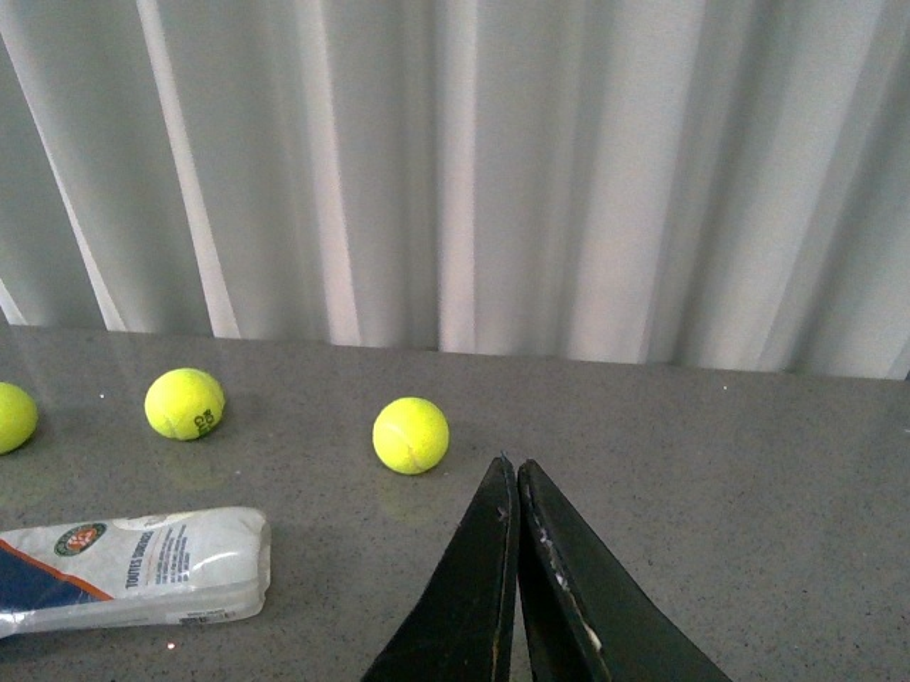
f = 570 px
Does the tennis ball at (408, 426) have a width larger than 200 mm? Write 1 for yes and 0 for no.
0
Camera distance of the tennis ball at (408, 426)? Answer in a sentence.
Along the camera's viewing axis, the tennis ball at (408, 426) is 489 mm out.
